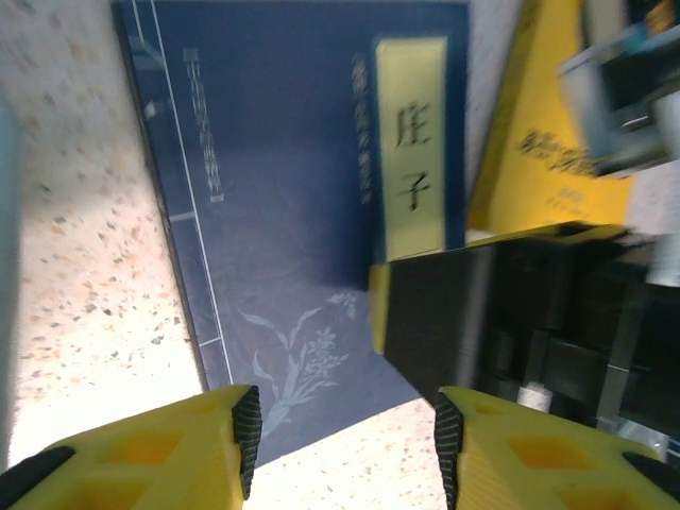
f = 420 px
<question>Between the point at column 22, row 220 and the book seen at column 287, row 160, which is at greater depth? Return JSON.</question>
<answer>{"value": "book seen at column 287, row 160"}</answer>
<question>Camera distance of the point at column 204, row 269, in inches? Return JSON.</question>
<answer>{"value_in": 6.4}</answer>
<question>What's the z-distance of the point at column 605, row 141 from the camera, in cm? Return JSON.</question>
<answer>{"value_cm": 12.7}</answer>
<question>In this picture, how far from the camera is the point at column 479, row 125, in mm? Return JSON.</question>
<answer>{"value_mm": 229}</answer>
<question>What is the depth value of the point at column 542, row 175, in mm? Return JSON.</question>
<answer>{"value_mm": 245}</answer>
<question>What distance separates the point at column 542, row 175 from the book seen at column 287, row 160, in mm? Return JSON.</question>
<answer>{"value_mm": 162}</answer>
